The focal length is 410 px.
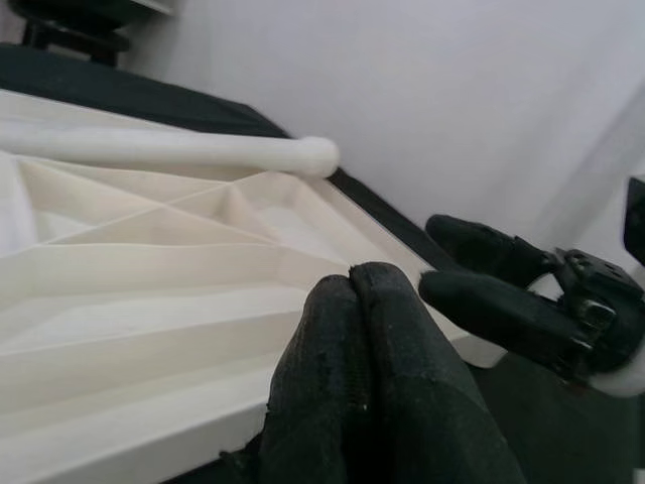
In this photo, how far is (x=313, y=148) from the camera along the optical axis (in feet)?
1.675

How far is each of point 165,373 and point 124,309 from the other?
0.053 metres

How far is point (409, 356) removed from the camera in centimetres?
6.4

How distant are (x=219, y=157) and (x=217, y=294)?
0.179 meters

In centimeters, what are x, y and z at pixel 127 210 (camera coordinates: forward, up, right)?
(30.8, 2.3, -15.0)

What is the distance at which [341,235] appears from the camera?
1.513ft

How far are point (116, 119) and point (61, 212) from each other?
148 mm

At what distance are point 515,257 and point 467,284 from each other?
104 millimetres

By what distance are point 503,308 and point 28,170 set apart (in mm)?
310

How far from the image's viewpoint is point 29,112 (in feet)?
1.113

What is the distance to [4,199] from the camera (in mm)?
262

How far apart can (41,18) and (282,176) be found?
0.857 metres

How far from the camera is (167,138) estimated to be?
380 millimetres

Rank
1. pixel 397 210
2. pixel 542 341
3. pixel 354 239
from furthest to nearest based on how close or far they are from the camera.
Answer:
pixel 397 210 → pixel 354 239 → pixel 542 341

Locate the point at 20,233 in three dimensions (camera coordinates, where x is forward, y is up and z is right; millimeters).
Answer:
(238, 4, -178)

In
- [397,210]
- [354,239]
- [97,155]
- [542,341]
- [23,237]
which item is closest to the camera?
[542,341]

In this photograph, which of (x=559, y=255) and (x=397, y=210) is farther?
(x=397, y=210)

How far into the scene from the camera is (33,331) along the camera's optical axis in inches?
7.68

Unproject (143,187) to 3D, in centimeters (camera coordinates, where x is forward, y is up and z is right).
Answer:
(33.4, 4.4, -14.9)

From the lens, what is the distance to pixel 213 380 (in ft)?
0.701

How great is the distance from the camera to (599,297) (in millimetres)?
190

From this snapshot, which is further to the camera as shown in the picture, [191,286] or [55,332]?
[191,286]

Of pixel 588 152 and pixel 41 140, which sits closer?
pixel 41 140
